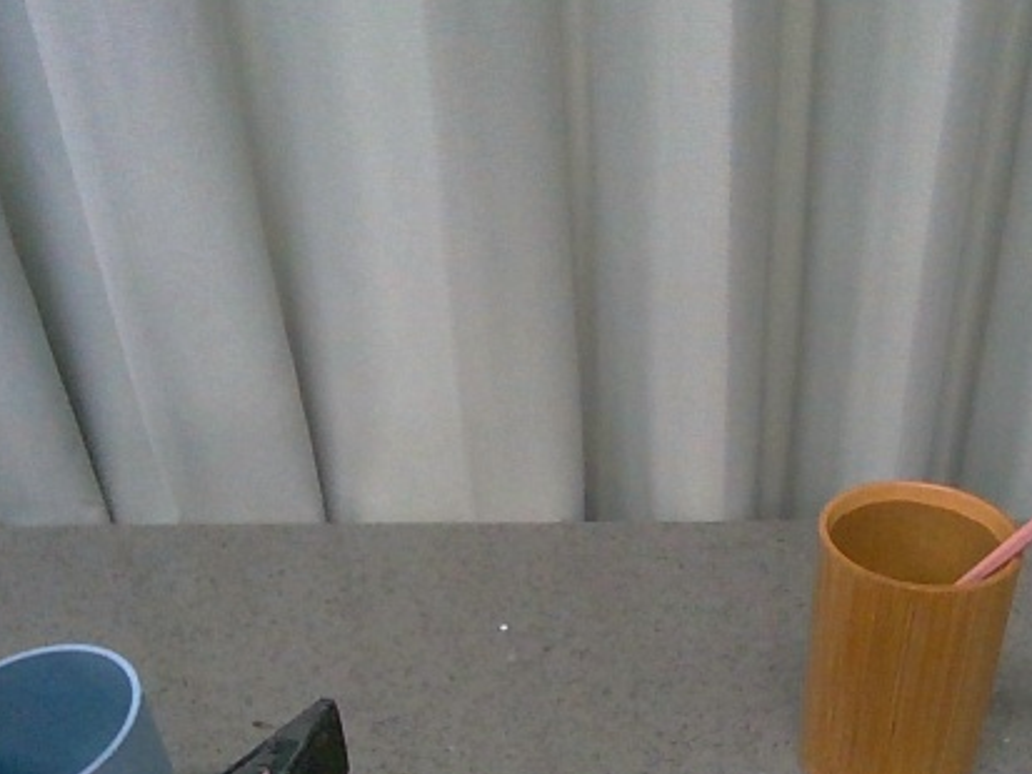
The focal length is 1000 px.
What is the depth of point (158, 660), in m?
0.534
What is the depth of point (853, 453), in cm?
65.3
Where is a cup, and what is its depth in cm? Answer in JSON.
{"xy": [905, 647], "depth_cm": 38.6}
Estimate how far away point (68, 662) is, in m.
0.387
